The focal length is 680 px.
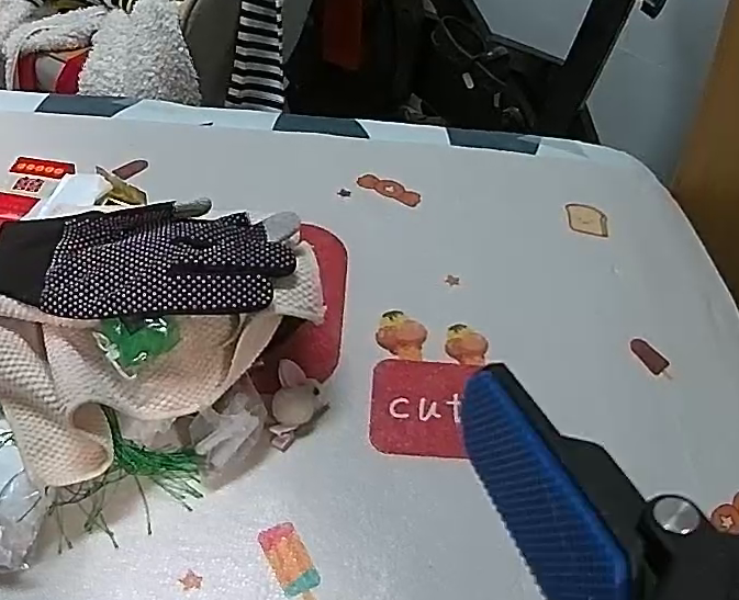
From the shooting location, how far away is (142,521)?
1.152 feet

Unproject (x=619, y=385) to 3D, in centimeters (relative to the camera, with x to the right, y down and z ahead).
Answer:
(18.3, 6.6, 46.6)

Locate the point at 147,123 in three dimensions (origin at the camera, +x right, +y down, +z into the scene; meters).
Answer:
(-0.225, -0.180, 0.648)

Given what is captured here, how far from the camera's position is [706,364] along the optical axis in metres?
0.489

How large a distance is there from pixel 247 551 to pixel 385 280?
0.239m

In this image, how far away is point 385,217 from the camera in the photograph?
0.577 meters

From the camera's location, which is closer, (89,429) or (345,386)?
(89,429)

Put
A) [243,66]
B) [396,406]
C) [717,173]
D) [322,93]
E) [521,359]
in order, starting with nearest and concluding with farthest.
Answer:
[396,406] → [521,359] → [717,173] → [243,66] → [322,93]

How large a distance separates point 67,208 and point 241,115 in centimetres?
30.2

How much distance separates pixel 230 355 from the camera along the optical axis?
36.6 centimetres

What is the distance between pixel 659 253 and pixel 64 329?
50.1cm

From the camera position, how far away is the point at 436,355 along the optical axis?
47.0cm

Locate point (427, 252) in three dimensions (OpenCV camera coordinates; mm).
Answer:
(48, -37, 549)

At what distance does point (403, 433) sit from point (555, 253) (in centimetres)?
23.2

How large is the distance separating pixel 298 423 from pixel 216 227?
0.420 feet

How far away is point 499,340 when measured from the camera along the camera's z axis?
487 mm

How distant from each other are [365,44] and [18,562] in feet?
3.450

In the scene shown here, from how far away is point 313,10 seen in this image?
1021 millimetres

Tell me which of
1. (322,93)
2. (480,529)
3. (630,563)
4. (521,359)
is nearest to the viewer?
(630,563)

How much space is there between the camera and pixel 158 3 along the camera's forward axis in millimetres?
745

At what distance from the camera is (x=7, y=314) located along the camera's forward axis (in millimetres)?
327

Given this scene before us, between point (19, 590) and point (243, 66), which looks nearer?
point (19, 590)

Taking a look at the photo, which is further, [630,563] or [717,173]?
[717,173]
